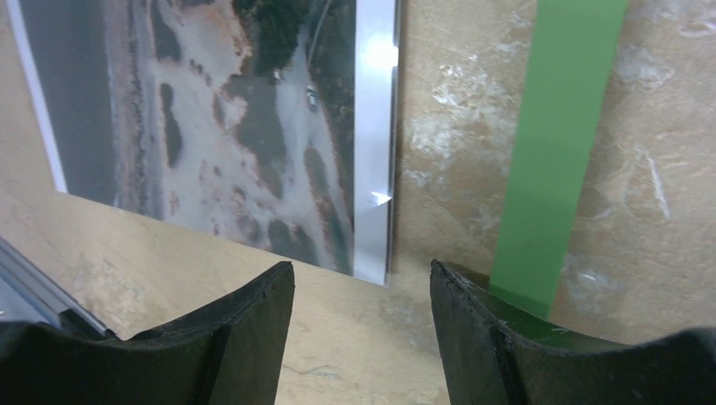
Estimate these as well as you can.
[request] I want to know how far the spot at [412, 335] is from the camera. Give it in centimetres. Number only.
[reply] 17.4
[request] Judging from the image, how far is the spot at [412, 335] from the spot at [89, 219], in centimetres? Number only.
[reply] 29.1
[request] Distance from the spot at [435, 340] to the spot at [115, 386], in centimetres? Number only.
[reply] 14.2
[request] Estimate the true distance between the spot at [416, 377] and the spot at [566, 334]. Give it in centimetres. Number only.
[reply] 12.0
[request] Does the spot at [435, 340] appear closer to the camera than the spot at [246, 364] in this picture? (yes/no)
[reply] No
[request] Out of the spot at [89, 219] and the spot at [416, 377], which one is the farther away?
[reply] spot at [89, 219]
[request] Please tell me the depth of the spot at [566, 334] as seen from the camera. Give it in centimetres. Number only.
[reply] 7.5
